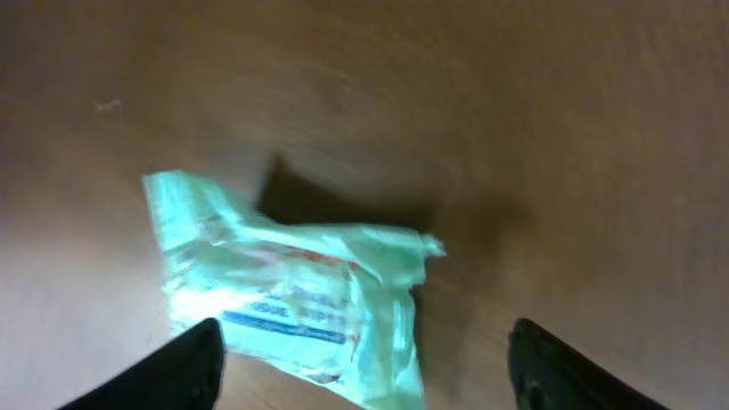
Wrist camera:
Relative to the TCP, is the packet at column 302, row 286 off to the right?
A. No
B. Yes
A

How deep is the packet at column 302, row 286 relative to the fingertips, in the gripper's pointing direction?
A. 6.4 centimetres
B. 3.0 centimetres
B

